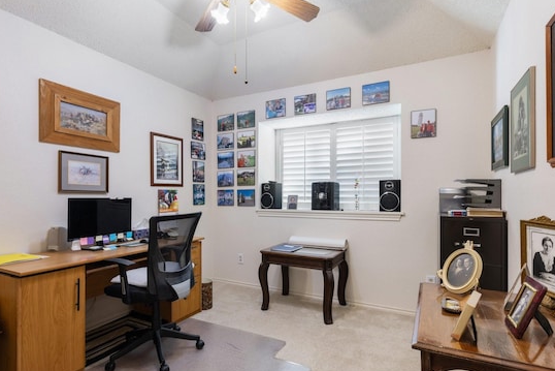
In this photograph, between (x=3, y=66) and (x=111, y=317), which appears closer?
(x=3, y=66)

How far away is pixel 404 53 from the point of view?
3.00 metres

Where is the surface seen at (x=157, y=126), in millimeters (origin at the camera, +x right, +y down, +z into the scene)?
(-1392, -677, 3381)

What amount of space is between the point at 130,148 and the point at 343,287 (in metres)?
2.72

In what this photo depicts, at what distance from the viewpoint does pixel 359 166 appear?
366 centimetres

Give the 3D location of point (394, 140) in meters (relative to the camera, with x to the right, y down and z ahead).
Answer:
(1.36, -0.52, 3.48)

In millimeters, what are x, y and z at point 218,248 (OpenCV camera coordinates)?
(-842, 893, 4123)

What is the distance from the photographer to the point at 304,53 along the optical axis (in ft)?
10.8

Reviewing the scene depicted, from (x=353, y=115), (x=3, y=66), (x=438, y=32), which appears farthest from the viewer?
(x=353, y=115)

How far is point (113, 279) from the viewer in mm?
2241

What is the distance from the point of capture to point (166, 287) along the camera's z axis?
2106 millimetres

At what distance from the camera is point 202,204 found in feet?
13.2

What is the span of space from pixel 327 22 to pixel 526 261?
8.53ft

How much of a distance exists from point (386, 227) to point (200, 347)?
2.13 metres

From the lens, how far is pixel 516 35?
195 centimetres

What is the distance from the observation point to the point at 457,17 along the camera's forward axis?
2.56 meters

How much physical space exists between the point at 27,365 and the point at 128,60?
269 centimetres

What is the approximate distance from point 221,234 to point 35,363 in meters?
2.50

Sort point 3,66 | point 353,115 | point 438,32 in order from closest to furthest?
point 3,66
point 438,32
point 353,115

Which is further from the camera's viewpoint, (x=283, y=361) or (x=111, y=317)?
(x=111, y=317)

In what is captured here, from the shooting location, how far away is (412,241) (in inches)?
120

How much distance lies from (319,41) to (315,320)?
2836 millimetres
